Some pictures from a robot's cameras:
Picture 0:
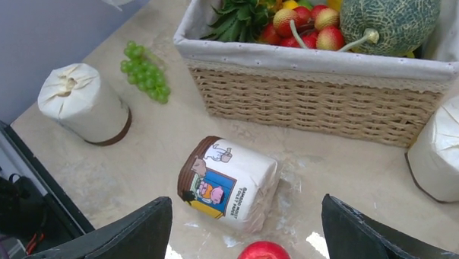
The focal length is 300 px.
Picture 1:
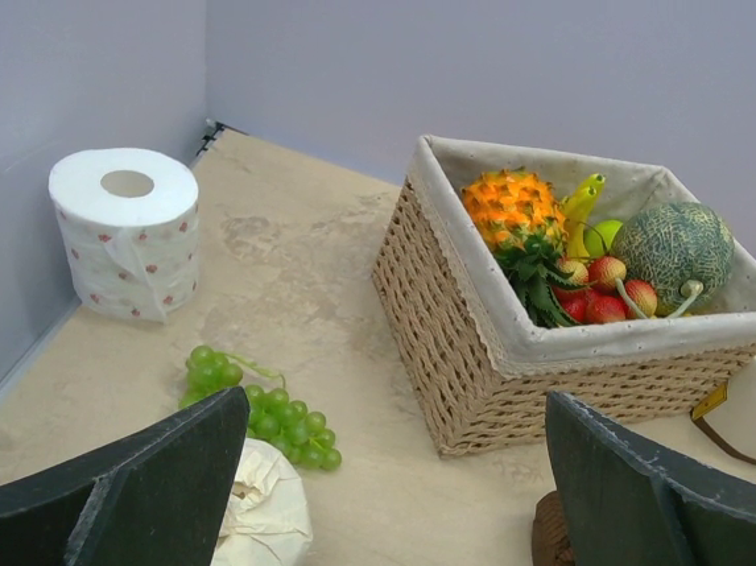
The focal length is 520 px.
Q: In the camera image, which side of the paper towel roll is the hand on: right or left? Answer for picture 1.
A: right
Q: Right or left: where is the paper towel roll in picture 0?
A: right
